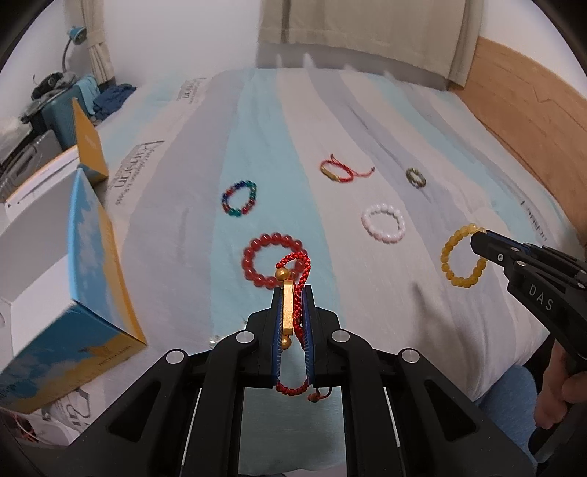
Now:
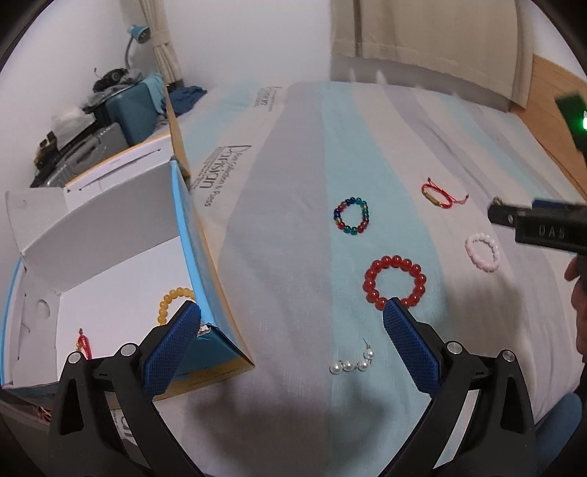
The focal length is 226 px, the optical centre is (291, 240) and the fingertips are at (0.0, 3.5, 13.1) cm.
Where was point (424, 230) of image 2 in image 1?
[312, 205]
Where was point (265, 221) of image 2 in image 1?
[160, 213]
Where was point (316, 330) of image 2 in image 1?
[195, 308]
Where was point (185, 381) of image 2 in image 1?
[92, 359]
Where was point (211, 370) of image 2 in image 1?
[105, 347]
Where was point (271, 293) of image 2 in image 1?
[159, 278]
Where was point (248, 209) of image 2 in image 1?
[148, 203]
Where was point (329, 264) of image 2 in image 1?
[210, 247]
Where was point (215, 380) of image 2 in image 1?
[119, 358]
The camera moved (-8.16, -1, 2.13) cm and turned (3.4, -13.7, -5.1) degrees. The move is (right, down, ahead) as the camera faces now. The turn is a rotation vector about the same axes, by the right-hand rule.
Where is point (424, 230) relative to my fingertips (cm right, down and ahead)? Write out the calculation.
Match in image 1: (312, 205)
Lens distortion: too large to triangulate
Depth by eye ≈ 28.9 cm
Right of the camera ≈ 19.4 cm
Down from the camera ≈ -1.5 cm
Offset = (right, down, depth) - fingertips = (19.4, -1.5, 28.9) - (0.0, 3.5, 13.1) = (19.4, -5.0, 15.8) cm
Between the fingers? no
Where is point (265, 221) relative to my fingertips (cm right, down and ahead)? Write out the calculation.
Match in image 1: (160, 213)
Lens distortion: too large to triangulate
Depth by eye ≈ 32.2 cm
Right of the camera = (x - centre x) × depth / focal length = (265 - 291) × 32.2 / 226 = -3.7 cm
Down from the camera = (y - centre y) × depth / focal length = (221 - 240) × 32.2 / 226 = -2.7 cm
Offset = (right, down, depth) - fingertips = (-3.7, -2.7, 32.2) - (0.0, 3.5, 13.1) = (-3.7, -6.2, 19.1) cm
Between the fingers? no
